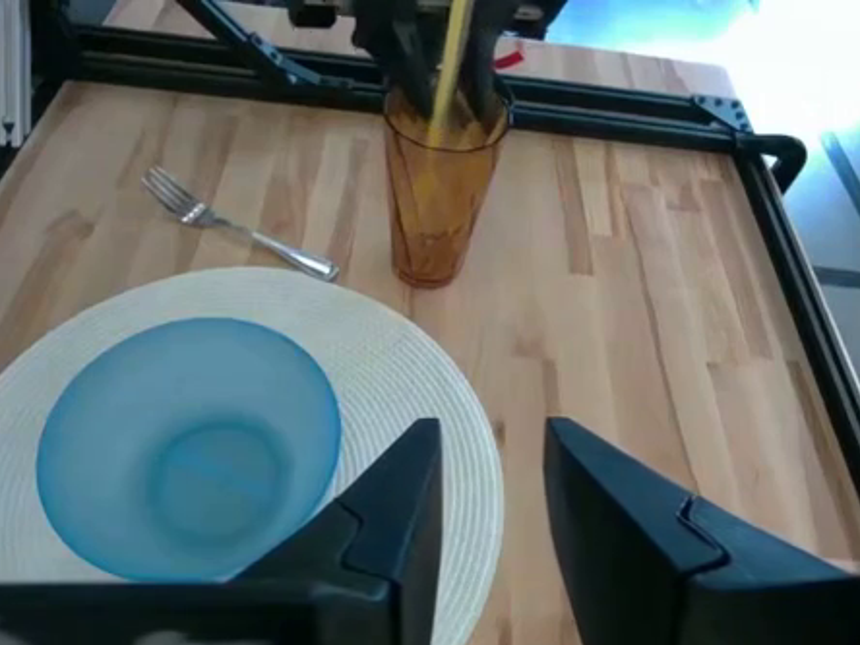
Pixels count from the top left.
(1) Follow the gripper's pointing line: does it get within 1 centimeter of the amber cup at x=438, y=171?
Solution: No.
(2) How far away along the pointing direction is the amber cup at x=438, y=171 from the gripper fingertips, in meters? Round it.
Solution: 0.34
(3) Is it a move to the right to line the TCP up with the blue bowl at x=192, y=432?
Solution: No.
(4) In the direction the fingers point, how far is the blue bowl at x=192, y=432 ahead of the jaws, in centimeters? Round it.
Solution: 30
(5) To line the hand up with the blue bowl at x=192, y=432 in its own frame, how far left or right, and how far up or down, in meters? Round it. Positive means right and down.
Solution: [-0.19, 0.16]
